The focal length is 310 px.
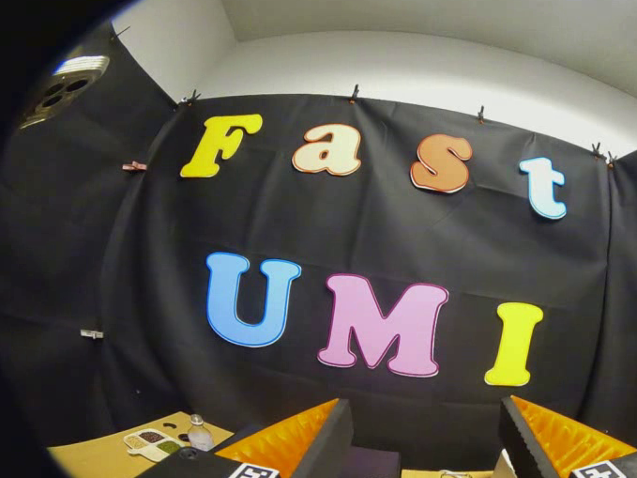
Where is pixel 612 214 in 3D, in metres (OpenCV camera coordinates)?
(1.038, -0.153, 0.740)

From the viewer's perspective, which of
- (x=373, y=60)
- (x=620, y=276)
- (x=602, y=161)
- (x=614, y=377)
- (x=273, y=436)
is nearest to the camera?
(x=273, y=436)

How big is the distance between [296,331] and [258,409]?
328 mm

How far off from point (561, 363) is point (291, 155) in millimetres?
1203

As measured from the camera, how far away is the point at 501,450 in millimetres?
596

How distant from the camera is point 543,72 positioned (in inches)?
43.49

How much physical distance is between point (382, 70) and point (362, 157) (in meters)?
0.653

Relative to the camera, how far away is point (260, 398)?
828mm

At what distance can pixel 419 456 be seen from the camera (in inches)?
25.88

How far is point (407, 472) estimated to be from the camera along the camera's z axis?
0.580 m

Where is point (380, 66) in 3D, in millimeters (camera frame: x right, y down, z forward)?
(202, -960, 1248)

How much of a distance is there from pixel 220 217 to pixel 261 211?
15.6 centimetres

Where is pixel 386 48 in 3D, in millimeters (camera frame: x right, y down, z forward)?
(228, -1168, 1311)

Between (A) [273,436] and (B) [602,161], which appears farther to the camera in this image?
(B) [602,161]

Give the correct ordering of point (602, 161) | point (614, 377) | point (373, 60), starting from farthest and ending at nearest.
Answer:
point (373, 60)
point (602, 161)
point (614, 377)

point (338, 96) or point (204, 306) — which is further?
point (338, 96)

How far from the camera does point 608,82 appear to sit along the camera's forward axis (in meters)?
1.019

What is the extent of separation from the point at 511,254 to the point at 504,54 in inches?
54.10

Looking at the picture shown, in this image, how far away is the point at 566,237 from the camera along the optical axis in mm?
769

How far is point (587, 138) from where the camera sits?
2.971 feet

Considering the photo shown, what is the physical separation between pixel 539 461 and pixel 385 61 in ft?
5.372

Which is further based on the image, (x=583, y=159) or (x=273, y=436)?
(x=583, y=159)

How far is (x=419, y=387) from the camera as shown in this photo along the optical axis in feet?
2.399
